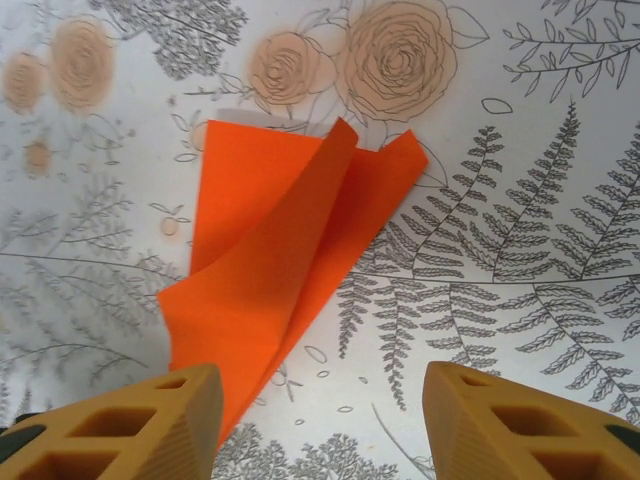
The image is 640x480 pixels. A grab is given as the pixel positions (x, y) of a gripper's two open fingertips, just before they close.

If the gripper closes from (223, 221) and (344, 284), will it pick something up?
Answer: Yes

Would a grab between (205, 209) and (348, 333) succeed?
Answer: Yes

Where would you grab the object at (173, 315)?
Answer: [[188, 218], [347, 334]]

